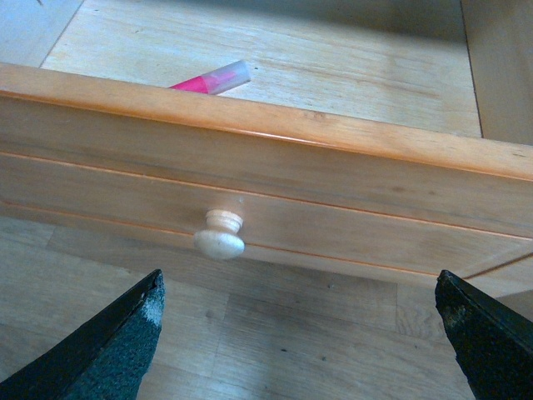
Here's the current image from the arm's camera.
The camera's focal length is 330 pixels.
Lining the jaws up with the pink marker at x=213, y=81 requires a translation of 4.8 centimeters to the left and 2.6 centimeters up.
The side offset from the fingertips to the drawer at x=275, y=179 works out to 0.5 centimeters to the left.
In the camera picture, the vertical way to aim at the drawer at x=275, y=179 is up.
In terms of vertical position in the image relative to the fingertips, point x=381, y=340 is further down.
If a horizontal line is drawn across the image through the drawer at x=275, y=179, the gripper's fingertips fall below it.
